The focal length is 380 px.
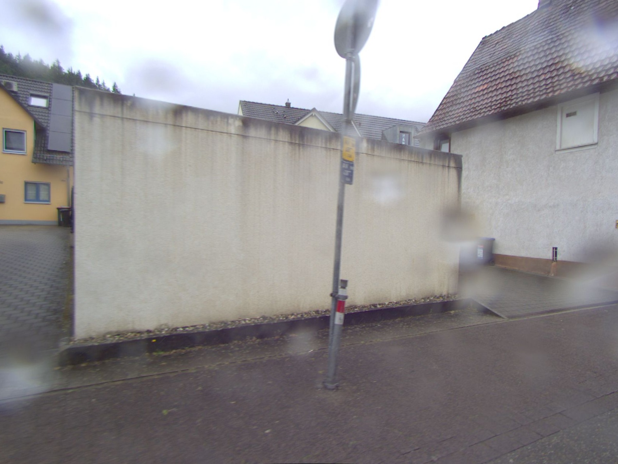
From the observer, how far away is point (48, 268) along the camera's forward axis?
331 inches

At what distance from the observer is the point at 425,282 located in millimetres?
6548

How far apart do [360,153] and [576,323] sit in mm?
4219

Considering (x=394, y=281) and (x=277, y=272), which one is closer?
(x=277, y=272)

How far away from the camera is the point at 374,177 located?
5.83 metres

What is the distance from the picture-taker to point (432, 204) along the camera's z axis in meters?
6.56

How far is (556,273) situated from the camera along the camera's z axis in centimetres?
1096

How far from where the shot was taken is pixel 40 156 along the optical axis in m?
21.4

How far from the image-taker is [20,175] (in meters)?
21.5

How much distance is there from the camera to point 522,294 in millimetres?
7866

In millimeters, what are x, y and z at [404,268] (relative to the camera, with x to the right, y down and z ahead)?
(1590, 580, 6275)

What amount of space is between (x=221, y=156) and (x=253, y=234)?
3.25 ft

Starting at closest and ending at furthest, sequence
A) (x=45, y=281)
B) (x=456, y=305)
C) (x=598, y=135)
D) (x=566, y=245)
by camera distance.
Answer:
(x=456, y=305), (x=45, y=281), (x=598, y=135), (x=566, y=245)

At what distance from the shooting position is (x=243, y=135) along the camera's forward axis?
4.70 meters

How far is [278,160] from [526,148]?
10100mm

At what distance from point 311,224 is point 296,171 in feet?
2.35

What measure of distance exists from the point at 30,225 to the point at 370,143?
23.2 meters

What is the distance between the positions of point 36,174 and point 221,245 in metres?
22.7

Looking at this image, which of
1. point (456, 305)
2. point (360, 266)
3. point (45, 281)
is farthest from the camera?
point (45, 281)

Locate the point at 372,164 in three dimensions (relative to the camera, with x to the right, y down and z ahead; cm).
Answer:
(97, -98, 581)

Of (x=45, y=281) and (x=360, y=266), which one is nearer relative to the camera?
(x=360, y=266)

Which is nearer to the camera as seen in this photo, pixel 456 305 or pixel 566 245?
pixel 456 305

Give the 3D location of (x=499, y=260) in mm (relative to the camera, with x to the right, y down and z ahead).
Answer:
(6423, 909, 12717)
